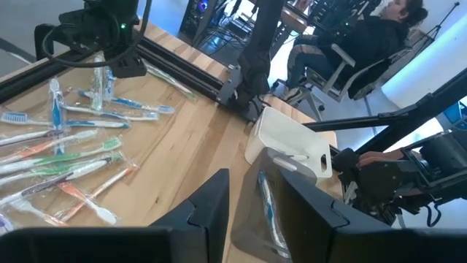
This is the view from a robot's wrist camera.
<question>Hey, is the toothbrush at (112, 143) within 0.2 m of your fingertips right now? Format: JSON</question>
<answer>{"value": false}</answer>
